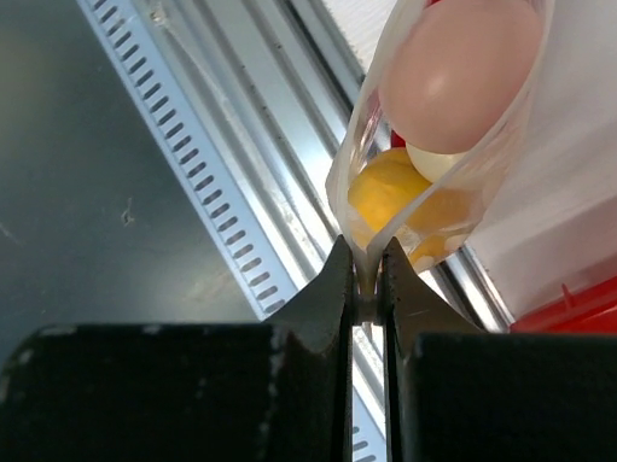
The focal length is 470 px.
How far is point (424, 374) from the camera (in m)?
0.04
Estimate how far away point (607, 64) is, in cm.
25.2
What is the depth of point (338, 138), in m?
0.30
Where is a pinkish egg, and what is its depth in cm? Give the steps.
Pixel: (461, 64)
Endpoints: (410, 33), (510, 102)
Size in the image = √((510 - 410)² + (102 - 33)²) = 121 px
Real size ≈ 3.8 cm
Distance = focal length · real size / size in the image = 470 · 3.8 / 121 = 14.8 cm
